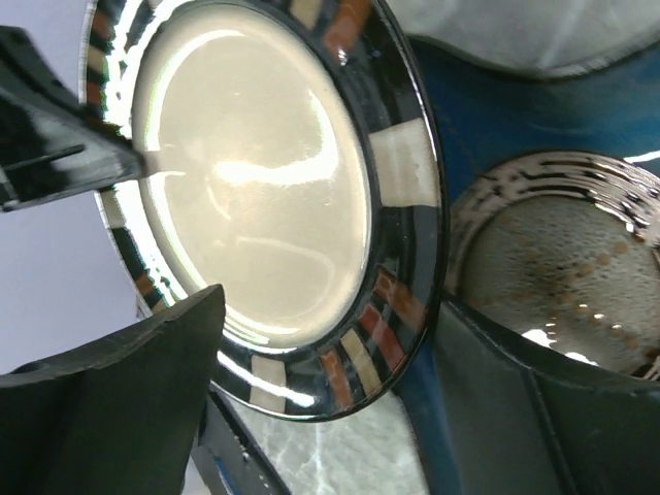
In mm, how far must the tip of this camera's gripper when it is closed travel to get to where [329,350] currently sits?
39

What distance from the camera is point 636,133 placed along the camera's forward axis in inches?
5.16

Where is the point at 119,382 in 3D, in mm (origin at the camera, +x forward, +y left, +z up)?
(80, 44, -27)

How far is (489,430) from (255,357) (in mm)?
146

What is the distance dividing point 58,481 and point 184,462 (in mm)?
50

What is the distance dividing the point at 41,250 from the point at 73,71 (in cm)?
30.4

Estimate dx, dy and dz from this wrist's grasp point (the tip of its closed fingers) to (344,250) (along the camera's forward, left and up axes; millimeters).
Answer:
(14, -8, 17)

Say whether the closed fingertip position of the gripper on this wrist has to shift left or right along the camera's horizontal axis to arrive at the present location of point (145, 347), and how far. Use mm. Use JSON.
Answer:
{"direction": "left", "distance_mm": 38}

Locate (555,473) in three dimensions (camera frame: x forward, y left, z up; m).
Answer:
(0.065, -0.035, -0.037)

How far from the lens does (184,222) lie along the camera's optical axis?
23.5 cm

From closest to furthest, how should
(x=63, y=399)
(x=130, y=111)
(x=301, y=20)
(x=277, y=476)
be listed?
(x=63, y=399), (x=301, y=20), (x=130, y=111), (x=277, y=476)

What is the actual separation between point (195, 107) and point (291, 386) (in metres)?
0.143

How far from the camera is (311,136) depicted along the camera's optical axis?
0.159m

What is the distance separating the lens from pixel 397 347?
146 mm

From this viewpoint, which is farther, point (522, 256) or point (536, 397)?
point (522, 256)

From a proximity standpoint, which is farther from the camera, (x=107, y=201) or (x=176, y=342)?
(x=107, y=201)

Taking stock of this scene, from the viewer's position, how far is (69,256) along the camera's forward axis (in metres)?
0.719

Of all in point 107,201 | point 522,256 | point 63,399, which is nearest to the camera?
point 63,399

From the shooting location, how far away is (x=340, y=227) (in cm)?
16.2

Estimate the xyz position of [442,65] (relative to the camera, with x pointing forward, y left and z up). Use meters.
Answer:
(0.187, -0.049, 0.084)

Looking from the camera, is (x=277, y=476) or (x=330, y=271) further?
(x=277, y=476)

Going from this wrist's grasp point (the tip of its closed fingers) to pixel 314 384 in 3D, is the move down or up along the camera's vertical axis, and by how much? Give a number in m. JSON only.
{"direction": "down", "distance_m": 0.044}

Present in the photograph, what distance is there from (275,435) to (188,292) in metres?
0.183

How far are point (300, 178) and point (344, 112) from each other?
3.9cm

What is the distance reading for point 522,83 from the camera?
0.523 ft

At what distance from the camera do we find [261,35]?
157mm

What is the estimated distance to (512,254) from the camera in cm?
16.9
